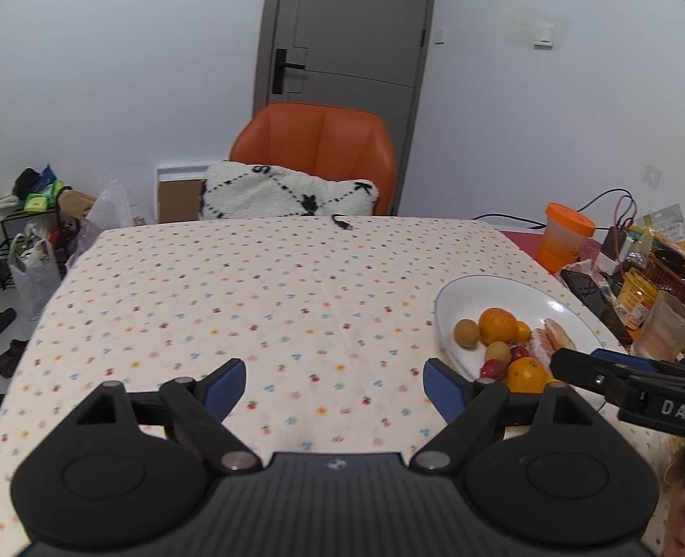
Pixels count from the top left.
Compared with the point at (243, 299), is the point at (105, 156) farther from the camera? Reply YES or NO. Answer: YES
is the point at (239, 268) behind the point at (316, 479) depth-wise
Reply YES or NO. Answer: YES
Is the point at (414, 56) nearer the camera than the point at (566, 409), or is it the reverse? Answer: the point at (566, 409)
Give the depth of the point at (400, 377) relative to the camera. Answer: 27.5 cm
